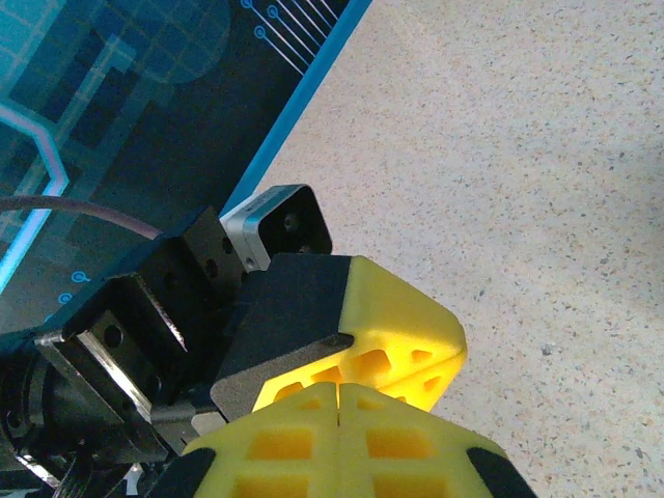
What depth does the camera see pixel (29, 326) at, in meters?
approximately 0.562 m
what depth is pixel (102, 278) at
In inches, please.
approximately 4.6 in
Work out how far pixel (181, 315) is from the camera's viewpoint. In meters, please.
approximately 0.126 m
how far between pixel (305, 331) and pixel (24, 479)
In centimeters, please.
approximately 12.6 cm
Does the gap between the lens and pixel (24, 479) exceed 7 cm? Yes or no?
yes
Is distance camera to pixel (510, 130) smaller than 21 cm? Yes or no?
no
